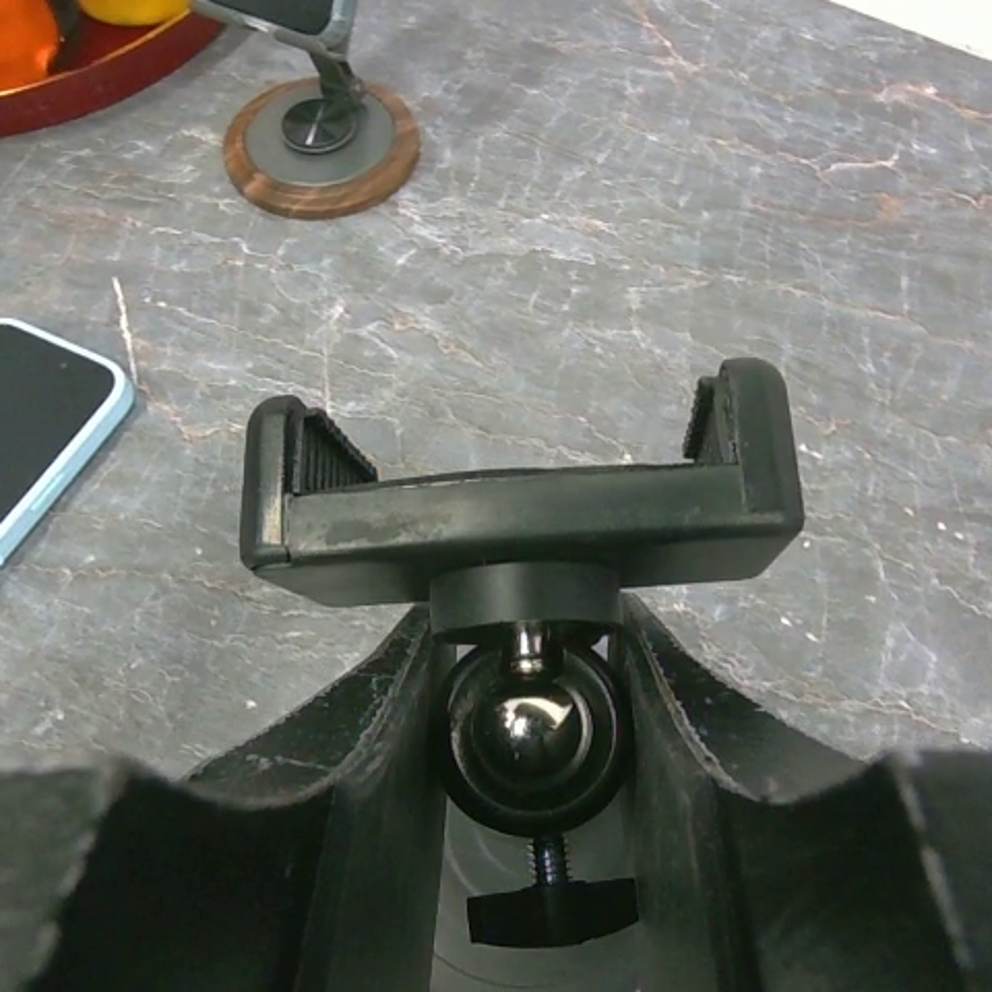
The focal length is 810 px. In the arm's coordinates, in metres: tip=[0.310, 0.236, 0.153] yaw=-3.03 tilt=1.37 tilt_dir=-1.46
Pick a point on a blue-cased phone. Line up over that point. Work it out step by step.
Blue-cased phone: pixel (9, 414)
Spot straight below the gripper: (535, 610)
Offset right in the image: about -0.201 m
Offset up in the image: about 0.124 m
Image right, in the arm's axes = (cos(yaw), sin(yaw)) = (cos(-3.03), sin(-3.03)) = (-0.994, -0.111)
Image up, in the arm's axes = (-sin(yaw), cos(yaw)) = (0.111, -0.994)
Move = offset right * image right + offset up * image up = -0.201 * (-0.994, -0.111) + 0.124 * (0.111, -0.994) = (0.214, -0.101) m
Goal = tip + move = (0.310, 0.236) + (0.214, -0.101) = (0.524, 0.135) m
Distance to move = sqrt(0.214^2 + (-0.101)^2) = 0.237 m
Lined up before the move (within 0.02 m)? 0.237 >= 0.02, so no
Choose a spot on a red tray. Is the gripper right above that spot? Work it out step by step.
Red tray: pixel (116, 63)
Spot straight below the gripper: (535, 610)
Offset right in the image: about -0.199 m
Offset up in the image: about 0.315 m
Image right, in the arm's axes = (cos(yaw), sin(yaw)) = (cos(-3.03), sin(-3.03)) = (-0.994, -0.111)
Image up, in the arm's axes = (-sin(yaw), cos(yaw)) = (0.111, -0.994)
Move = offset right * image right + offset up * image up = -0.199 * (-0.994, -0.111) + 0.315 * (0.111, -0.994) = (0.233, -0.291) m
Goal = tip + move = (0.310, 0.236) + (0.233, -0.291) = (0.543, -0.055) m
Distance to move = sqrt(0.233^2 + (-0.291)^2) = 0.373 m
Lined up (within 0.02 m)? 0.373 >= 0.02, so no
